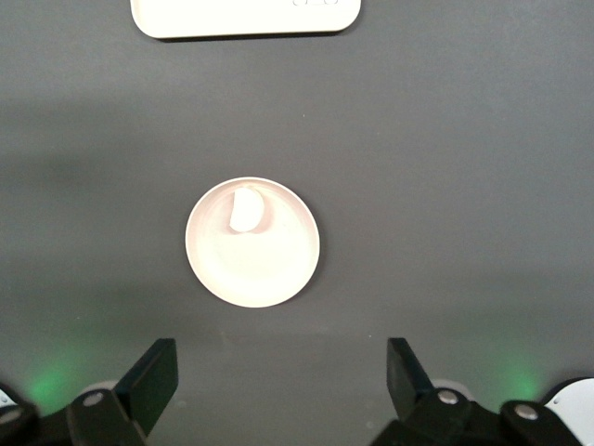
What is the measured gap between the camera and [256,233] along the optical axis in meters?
0.54

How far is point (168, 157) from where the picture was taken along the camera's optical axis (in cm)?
52.5

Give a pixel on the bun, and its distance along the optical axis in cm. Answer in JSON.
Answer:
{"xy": [246, 210], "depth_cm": 49.3}

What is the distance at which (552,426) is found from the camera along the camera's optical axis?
9.1cm

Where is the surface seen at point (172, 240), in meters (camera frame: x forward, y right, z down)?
(0.553, -0.196, 0.024)

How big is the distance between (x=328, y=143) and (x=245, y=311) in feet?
0.96

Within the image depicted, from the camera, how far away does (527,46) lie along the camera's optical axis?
0.48 m

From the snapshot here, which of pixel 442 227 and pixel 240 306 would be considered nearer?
pixel 442 227

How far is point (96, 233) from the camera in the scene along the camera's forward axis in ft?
1.82

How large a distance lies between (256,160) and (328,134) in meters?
0.11

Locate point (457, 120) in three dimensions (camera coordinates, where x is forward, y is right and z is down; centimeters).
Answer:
(50.1, 22.1, -14.6)

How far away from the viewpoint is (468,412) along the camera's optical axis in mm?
99

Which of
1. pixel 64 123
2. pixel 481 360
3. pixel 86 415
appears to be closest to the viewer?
pixel 86 415

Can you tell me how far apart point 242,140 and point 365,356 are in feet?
1.29

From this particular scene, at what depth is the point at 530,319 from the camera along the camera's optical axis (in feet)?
1.85

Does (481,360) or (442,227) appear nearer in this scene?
(442,227)

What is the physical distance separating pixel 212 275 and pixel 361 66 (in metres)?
0.37

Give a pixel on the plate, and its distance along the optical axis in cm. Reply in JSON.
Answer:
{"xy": [269, 269], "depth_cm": 55.5}

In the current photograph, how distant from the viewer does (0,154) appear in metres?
0.53
